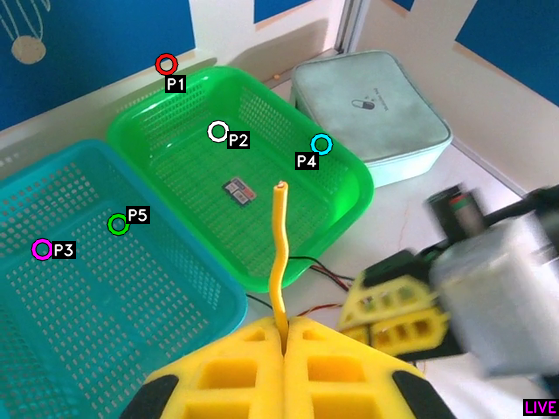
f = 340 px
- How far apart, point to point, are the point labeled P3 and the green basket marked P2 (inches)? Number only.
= 13.6
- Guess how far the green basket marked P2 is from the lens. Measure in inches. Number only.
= 25.4
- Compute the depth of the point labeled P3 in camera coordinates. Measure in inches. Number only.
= 20.1
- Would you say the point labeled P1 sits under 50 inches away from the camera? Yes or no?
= yes
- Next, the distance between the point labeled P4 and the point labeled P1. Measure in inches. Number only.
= 11.3
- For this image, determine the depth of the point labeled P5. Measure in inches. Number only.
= 21.2
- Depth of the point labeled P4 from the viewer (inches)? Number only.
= 21.4
